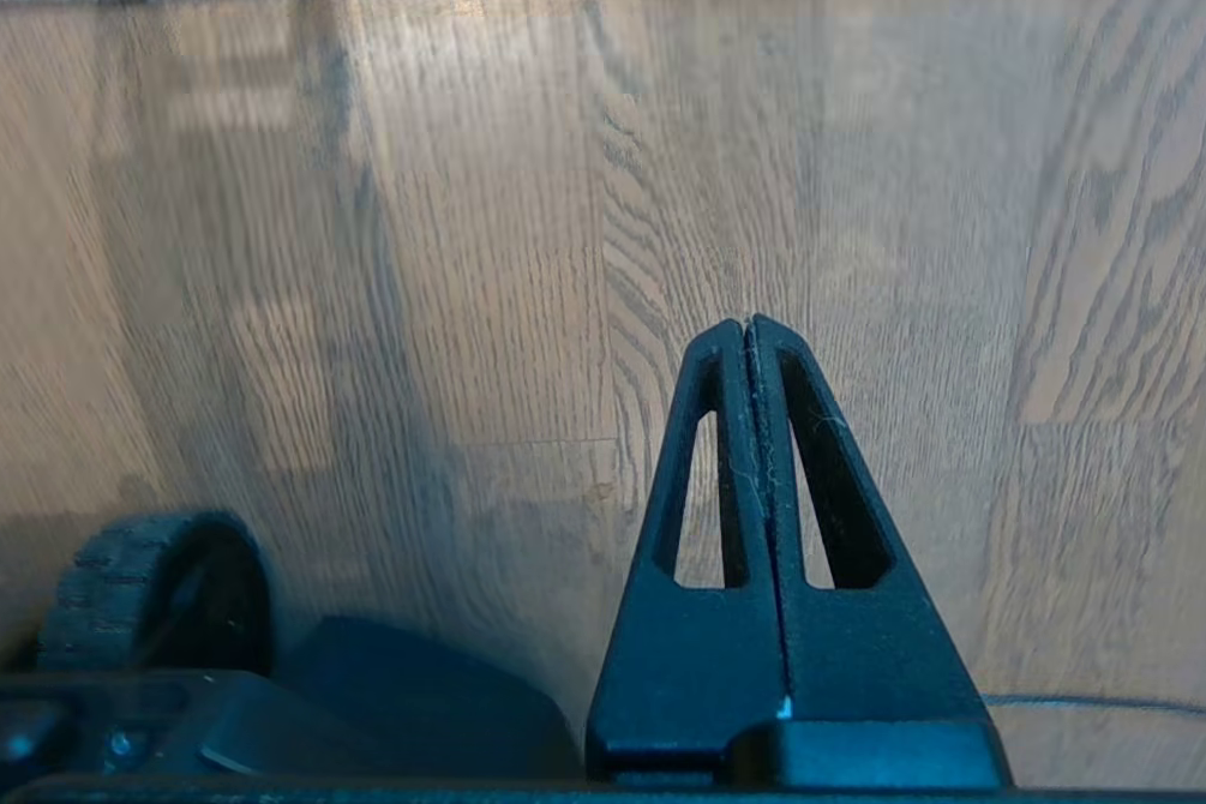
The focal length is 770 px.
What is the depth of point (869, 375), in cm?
47.8
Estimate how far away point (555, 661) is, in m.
0.576
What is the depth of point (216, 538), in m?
0.487
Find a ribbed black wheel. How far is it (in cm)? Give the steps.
Position in the image: (160, 589)
Opposite edges: (58, 589), (268, 593)
Size in the image = √((268 - 58)² + (593 - 589)²) = 210 px
Real size ≈ 12.1 cm
Distance = focal length × real size / size in the image = 770 × 12.1 / 210 = 44.4 cm
